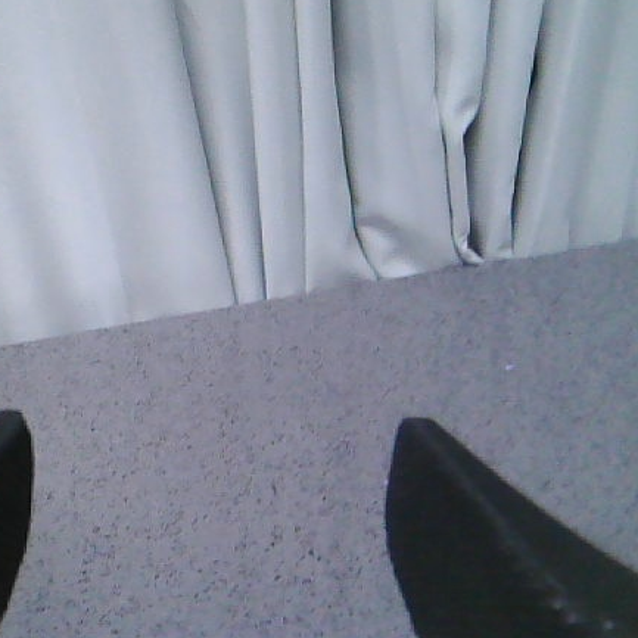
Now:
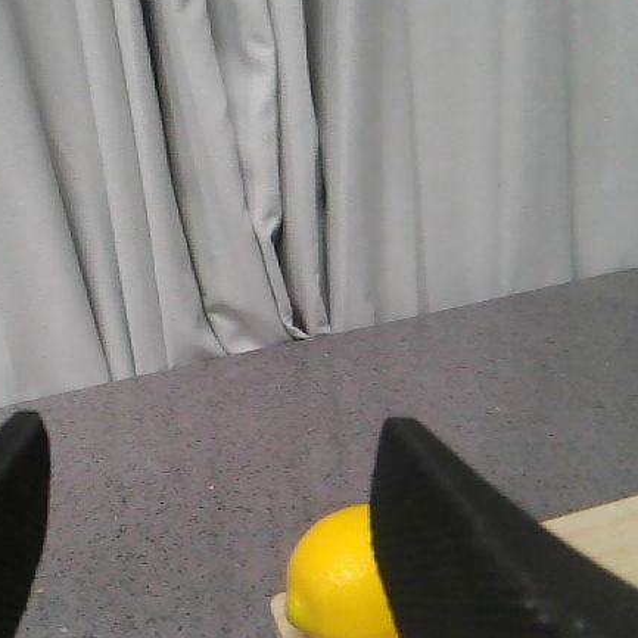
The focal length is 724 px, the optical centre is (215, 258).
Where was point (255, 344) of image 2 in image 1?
[415, 267]
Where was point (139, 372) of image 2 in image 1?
[270, 294]
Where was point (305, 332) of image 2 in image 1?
[481, 256]
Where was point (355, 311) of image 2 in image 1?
[549, 232]
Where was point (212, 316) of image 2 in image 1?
[364, 229]
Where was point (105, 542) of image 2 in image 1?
[255, 543]
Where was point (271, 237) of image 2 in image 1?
[463, 133]
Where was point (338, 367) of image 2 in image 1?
[530, 308]
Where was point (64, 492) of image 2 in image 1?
[194, 460]
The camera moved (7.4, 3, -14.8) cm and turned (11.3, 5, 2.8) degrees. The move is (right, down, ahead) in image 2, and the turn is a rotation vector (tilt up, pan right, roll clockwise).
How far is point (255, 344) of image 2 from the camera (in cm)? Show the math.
Match in image 1: (415, 267)
Lens distortion: small
With the camera's turn undone = (415, 267) rotated by (-11.3, -5, -2.8) degrees = (355, 402)
Parallax in x = 355 − 255 = 100 px
Pixels from centre = 355 − 215 = 140 px
Depth = (focal length × move right − pixels from centre × move ahead) / parallax = (724 × 7.4 − 140 × (-14.8)) / 100 = (5357.6 − (-2072)) / 100 = 7429.6 / 100 = 74.3 cm
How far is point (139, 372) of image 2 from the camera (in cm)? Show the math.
Match in image 1: (270, 294)
Lens distortion: small
With the camera's turn undone = (270, 294) rotated by (-11.3, -5, -2.8) degrees = (213, 439)
Parallax in x = 213 − 139 = 74 px
Pixels from centre = 213 − 215 = -2 px
Depth = (focal length × move right − pixels from centre × move ahead) / parallax = (724 × 7.4 − (-2) × (-14.8)) / 74 = (5357.6 − 29.6) / 74 = 5328 / 74 = 72.0 cm
